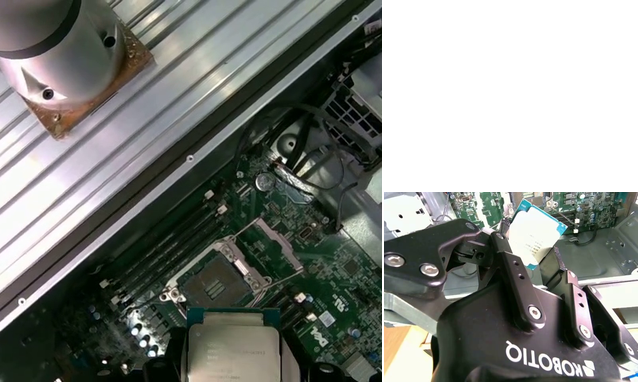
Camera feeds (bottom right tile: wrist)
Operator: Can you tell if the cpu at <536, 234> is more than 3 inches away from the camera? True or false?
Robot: True.
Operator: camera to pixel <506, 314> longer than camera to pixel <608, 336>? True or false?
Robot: False.
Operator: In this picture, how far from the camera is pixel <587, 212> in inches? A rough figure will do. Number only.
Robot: 12
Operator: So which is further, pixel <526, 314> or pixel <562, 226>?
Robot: pixel <562, 226>
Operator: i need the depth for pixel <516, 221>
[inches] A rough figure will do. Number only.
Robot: 5
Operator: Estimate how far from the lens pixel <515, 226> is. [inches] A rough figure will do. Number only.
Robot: 5
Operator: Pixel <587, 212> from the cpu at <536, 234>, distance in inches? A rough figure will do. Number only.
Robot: 9
